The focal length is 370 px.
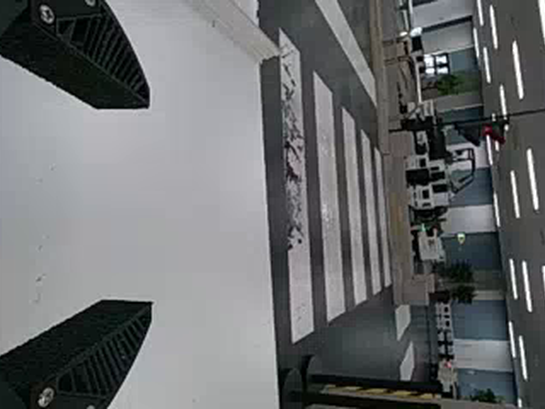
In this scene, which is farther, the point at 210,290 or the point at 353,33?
the point at 353,33

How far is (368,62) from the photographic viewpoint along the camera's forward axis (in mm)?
6208

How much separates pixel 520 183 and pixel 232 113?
33.547 ft

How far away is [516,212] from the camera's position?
9.414 metres

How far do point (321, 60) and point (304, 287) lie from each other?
2.271m

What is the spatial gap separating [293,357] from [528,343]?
33.311 feet

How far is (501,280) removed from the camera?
13.090 m

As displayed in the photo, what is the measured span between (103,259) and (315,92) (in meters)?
3.310

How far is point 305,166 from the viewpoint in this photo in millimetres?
2988

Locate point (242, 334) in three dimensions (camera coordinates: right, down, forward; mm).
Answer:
(-42, 186, 529)

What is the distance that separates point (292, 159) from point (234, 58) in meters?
2.182

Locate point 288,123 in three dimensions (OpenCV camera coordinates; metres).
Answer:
(0.122, -0.601, 2.744)

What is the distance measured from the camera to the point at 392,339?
18.859ft

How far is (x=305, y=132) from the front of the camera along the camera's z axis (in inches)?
120.49

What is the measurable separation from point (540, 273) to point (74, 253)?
372.90 inches

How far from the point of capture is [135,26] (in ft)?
1.319

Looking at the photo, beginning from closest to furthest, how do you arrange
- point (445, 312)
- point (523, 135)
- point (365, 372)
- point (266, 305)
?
point (266, 305), point (365, 372), point (523, 135), point (445, 312)

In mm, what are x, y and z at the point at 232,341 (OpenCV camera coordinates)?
(-54, 186, 505)

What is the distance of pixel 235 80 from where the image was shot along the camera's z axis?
582mm

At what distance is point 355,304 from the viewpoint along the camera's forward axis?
3.927 m

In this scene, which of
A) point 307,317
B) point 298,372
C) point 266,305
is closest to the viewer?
point 266,305

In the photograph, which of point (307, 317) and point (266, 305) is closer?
point (266, 305)

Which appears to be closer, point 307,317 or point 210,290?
point 210,290
